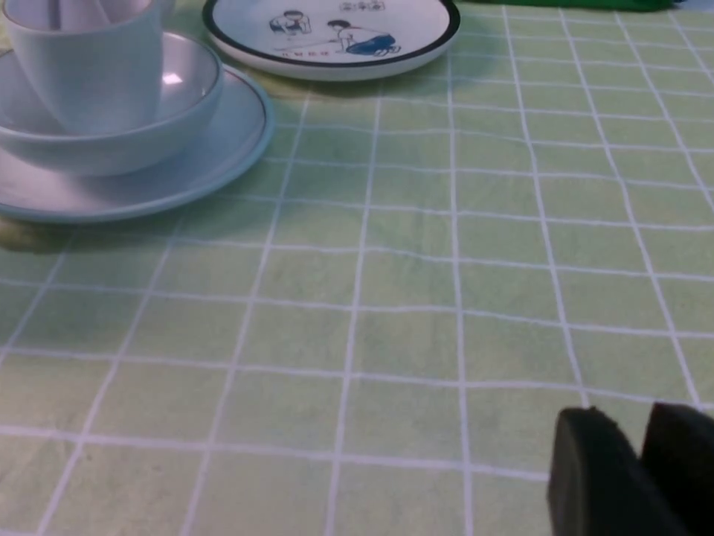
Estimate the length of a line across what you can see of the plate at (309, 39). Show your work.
True size ~ 16.8 cm
Edge pixels: (212, 40), (452, 40)
Size in the image = 452 - 212 = 240 px
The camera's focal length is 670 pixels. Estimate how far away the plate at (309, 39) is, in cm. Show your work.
Distance from the camera = focal length * true size / size in the image = 670 * 16.8 / 240 = 46.9 cm
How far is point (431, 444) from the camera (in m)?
0.260
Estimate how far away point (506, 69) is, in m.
0.500
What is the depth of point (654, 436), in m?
0.109
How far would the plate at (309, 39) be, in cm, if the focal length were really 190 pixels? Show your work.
Distance from the camera = focal length * true size / size in the image = 190 * 16.8 / 240 = 13.3 cm
